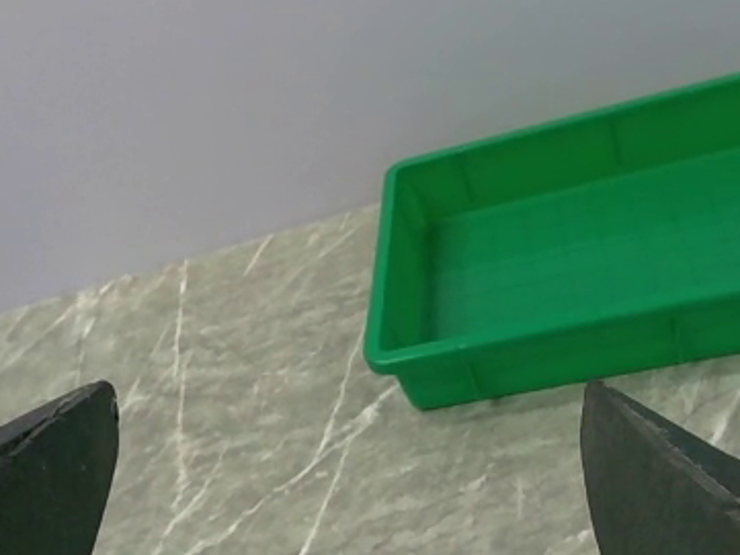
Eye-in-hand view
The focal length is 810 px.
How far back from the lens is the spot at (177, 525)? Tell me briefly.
The spot at (177, 525) has a depth from the camera of 530 mm.
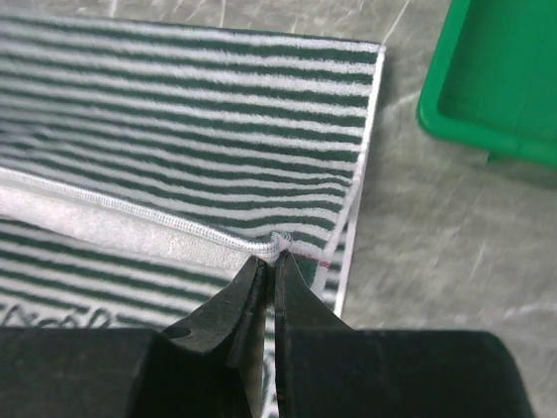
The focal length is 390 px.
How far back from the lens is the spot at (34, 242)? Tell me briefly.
The spot at (34, 242) has a depth from the camera of 360 mm.
